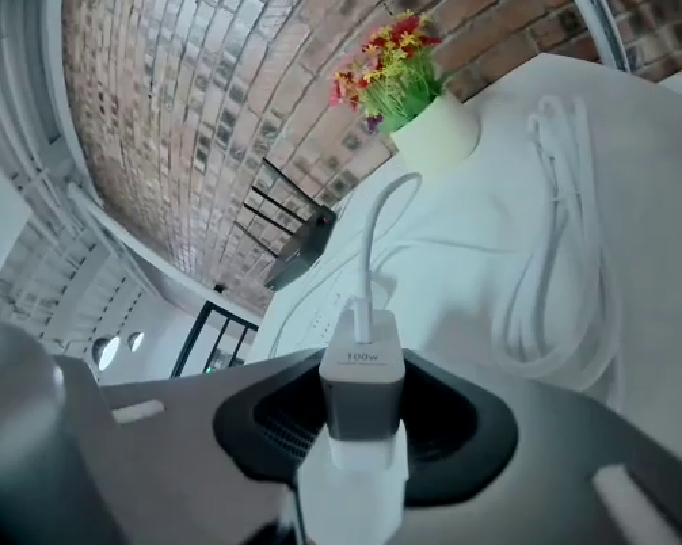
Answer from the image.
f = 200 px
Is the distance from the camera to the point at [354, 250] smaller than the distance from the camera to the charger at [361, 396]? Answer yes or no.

no

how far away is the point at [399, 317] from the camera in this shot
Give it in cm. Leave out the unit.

17.2

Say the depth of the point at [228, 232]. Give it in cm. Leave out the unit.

90.6

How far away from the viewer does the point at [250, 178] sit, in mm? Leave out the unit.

589

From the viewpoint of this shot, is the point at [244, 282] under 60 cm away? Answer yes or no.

no

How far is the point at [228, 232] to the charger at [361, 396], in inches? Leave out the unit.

40.0

